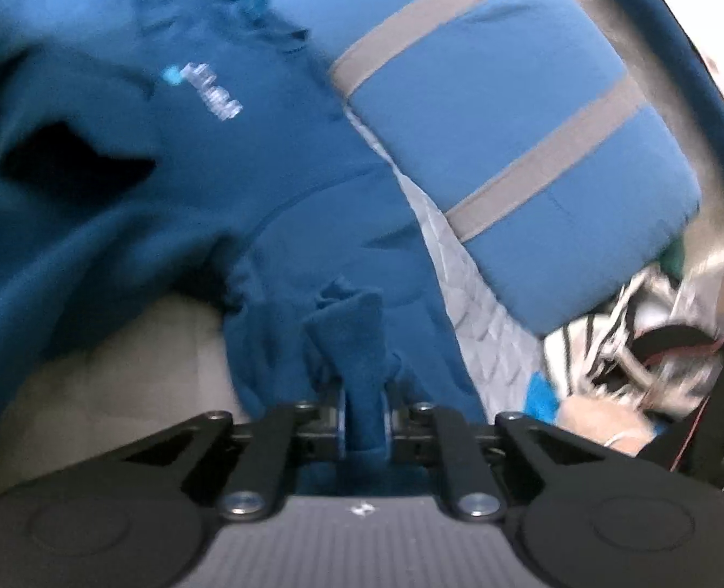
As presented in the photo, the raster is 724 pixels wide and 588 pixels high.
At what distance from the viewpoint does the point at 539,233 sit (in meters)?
0.42

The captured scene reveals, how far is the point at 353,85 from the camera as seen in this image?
0.42m

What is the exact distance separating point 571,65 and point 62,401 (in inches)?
20.71

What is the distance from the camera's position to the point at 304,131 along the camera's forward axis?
326mm

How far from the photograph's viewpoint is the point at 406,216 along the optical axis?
32.9cm

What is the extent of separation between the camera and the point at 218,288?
17.2 cm

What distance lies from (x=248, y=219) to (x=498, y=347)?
291 mm

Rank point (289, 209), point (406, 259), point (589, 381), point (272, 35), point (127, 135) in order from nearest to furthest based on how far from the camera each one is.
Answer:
point (127, 135), point (289, 209), point (406, 259), point (272, 35), point (589, 381)

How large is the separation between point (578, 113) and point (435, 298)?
288 millimetres

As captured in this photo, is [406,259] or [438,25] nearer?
[406,259]

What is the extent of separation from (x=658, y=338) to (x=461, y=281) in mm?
260

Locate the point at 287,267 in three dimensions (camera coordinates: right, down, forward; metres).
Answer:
(-0.042, -0.015, 0.227)

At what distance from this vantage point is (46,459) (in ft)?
0.32

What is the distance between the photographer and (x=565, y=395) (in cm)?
41.3

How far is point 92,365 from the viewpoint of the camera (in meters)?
0.12

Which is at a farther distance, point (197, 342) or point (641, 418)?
point (641, 418)

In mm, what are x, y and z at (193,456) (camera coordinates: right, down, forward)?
(-32, 31, 69)

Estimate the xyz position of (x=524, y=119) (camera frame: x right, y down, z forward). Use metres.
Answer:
(0.180, -0.192, 0.390)

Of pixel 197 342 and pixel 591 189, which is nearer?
pixel 197 342

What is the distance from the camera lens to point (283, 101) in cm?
32.7

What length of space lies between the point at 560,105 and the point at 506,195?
0.415 ft

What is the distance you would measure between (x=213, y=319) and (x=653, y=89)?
0.65 m

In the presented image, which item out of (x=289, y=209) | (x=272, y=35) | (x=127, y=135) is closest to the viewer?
(x=127, y=135)
